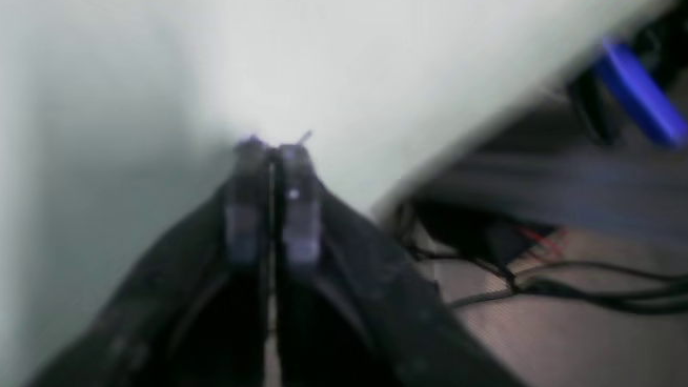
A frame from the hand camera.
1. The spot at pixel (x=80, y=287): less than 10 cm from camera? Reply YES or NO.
NO.
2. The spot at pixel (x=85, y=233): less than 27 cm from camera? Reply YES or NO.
YES.
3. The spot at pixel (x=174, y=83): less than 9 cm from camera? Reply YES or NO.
NO.
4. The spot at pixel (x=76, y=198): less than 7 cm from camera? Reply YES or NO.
NO.
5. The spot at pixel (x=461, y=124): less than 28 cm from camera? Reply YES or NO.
YES.
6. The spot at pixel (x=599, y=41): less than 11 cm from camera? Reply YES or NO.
NO.
